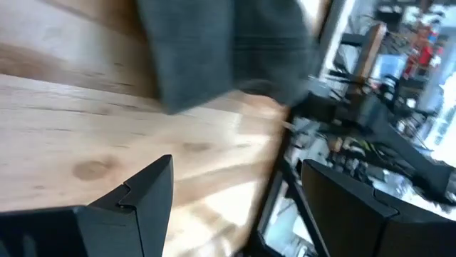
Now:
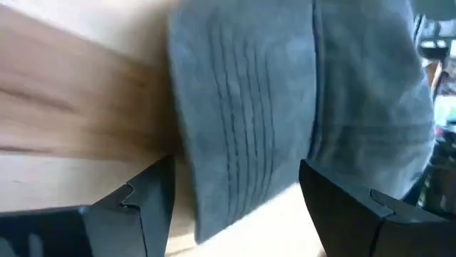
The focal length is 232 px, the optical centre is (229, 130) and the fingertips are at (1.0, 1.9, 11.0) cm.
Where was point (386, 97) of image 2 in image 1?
[275, 18]
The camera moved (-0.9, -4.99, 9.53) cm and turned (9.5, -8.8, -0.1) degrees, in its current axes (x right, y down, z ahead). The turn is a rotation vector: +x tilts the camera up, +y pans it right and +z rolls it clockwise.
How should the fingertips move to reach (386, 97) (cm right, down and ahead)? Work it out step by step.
Match in image 1: (275, 18)
Lens distortion: small
Without the rotation = (275, 18) rotated by (-9.5, 8.8, 0.1) degrees = (309, 59)
Shift in x = 309 - 386 = -77 px
Pixels from centre = 309 - 229 = 80 px
Depth = (focal length × move right - pixels from centre × move ahead) / shift = (232 × (-0.9) - 80 × 9.53) / (-77) = (-208.8 - 762.4) / (-77) = -971.2 / (-77) = 12.6 cm
Right of the camera = (x - centre x) × depth / focal length = (386 - 229) × 12.6 / 232 = 8.5 cm
Down from the camera = (y - centre y) × depth / focal length = (97 - 130) × 12.6 / 232 = -1.8 cm
Offset = (right, down, depth) - fingertips = (8.5, -1.8, 12.6) - (1.0, 1.9, 11.0) = (7.5, -3.7, 1.6) cm
If I closed now, would that point be between the fingertips? no
